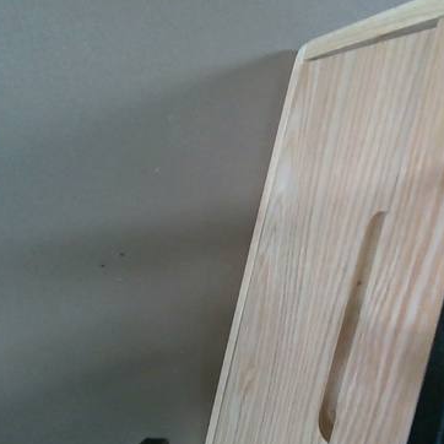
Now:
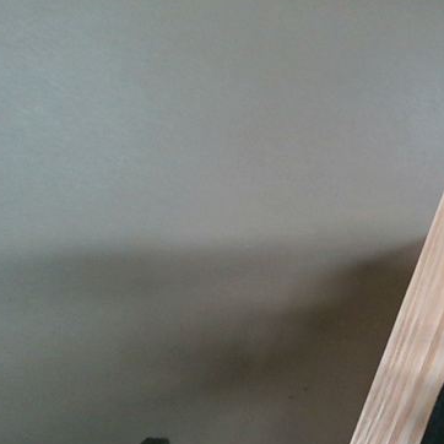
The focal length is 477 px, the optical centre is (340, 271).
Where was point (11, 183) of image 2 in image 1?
out of view
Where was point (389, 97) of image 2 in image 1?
out of view
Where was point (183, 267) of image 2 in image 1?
out of view
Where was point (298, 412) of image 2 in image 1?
[119, 286]
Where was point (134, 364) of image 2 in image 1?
out of view
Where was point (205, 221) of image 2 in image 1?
out of view
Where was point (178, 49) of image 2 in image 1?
out of view
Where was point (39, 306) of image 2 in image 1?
out of view
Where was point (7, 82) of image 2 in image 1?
out of view
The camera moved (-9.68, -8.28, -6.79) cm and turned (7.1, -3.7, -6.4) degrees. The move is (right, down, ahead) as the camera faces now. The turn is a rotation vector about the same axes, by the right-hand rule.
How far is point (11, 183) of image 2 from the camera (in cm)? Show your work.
Match in image 1: out of view, so can't triangulate
Estimated depth ≈ 28.2 cm
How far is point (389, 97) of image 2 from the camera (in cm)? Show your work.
Match in image 1: out of view, so can't triangulate
Estimated depth ≈ 38.6 cm
